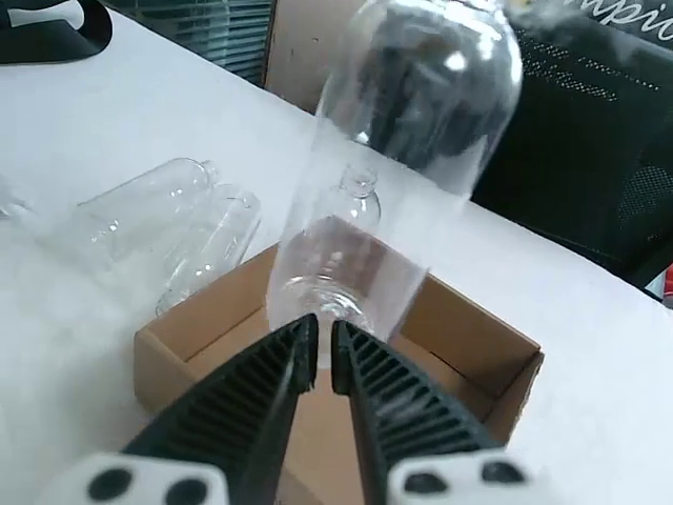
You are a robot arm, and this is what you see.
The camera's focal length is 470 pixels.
the box at (463, 337) distance from viewpoint - 293 millimetres
farther one between the spot at pixel (298, 99) and the spot at pixel (188, 132) - the spot at pixel (298, 99)
the spot at pixel (571, 365) depth estimate - 346 millimetres
camera-to-spot at pixel (60, 447) distance - 214 millimetres
